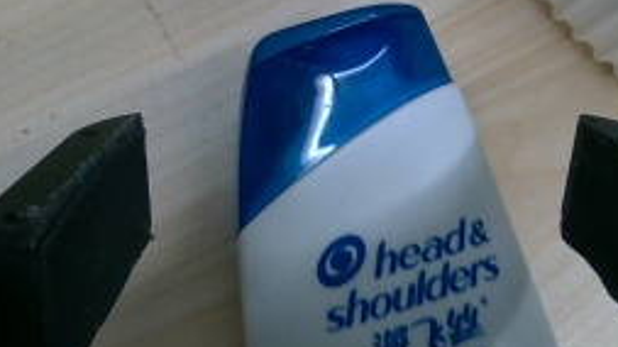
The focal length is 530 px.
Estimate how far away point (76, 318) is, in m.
0.07
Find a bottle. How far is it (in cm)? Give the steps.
Pixel: (394, 311)
Edges: (240, 221), (498, 200)
Size in the image = sqrt((498 - 240)**2 + (221 - 200)**2) = 259 px
Physical size ~ 5.0 cm
Distance = focal length * physical size / size in the image = 530 * 5.0 / 259 = 10.2 cm
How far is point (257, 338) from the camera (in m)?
0.10
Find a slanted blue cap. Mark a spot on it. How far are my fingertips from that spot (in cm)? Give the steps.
Where the fingertips would meet: pixel (355, 143), depth ~ 11.4 cm
Slanted blue cap: pixel (340, 67), depth ~ 10.6 cm
Forward = object depth - fingertip depth = 10.6 - 11.4 = -0.8 cm
Right of the fingertips ~ -0.4 cm
Down from the fingertips ~ -1.6 cm
Total distance = sqrt(forward**2 + right**2 + down**2) = sqrt((-0.8)**2 + (-0.4)**2 + (-1.6)**2) = 1.8 cm
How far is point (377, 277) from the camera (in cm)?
9.5
